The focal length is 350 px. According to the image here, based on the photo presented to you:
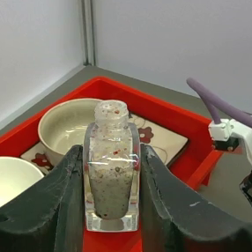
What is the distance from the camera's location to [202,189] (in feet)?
1.854

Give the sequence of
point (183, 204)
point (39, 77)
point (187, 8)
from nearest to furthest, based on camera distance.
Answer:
point (183, 204) < point (187, 8) < point (39, 77)

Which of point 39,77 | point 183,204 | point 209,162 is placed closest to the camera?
point 183,204

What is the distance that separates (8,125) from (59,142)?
199 millimetres

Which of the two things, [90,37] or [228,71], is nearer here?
[228,71]

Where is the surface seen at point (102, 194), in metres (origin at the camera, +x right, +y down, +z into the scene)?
(-0.008, 0.024, 0.124)

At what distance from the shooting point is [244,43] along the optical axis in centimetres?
68.7

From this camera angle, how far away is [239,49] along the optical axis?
2.290 ft

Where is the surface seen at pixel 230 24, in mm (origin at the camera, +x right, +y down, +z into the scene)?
(206, -202, 681)

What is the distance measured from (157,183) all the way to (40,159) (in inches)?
19.10

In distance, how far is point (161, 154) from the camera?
1.899ft

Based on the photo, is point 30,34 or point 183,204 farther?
point 30,34

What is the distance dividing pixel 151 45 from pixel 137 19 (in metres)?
0.069

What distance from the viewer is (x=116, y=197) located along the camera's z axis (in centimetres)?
12.5

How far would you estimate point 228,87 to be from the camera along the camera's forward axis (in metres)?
0.757

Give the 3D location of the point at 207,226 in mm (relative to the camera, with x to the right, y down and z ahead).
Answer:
(16, 20, 70)

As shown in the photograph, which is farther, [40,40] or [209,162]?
[40,40]

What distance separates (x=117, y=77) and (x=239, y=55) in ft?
1.001

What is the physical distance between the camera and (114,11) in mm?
807

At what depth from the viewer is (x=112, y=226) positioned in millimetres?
132

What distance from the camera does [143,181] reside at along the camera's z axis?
0.395 feet

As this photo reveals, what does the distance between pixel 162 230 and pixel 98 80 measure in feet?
2.002

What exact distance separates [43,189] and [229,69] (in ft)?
2.277
